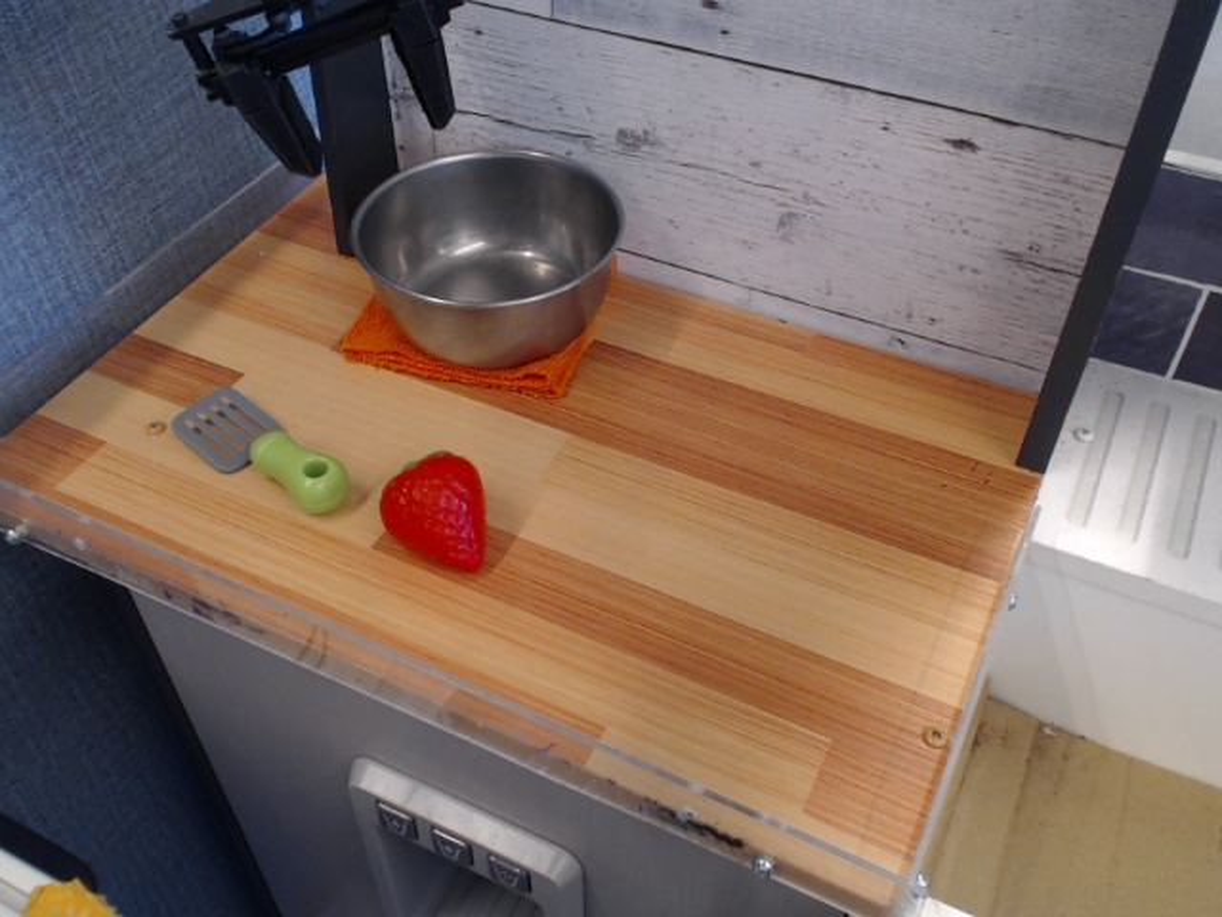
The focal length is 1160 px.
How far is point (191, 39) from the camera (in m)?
0.414
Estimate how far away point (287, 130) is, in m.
0.433
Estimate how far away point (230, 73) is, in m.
0.414
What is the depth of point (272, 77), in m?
0.427
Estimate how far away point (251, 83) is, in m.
0.418
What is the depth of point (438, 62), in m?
0.427
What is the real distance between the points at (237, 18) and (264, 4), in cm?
1.1
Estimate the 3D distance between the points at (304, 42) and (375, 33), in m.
0.026
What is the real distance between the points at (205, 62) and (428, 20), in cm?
8.3
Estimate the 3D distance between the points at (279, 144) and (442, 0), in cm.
8.1
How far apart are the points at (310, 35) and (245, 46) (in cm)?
2.5
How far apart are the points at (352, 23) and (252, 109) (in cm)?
4.8
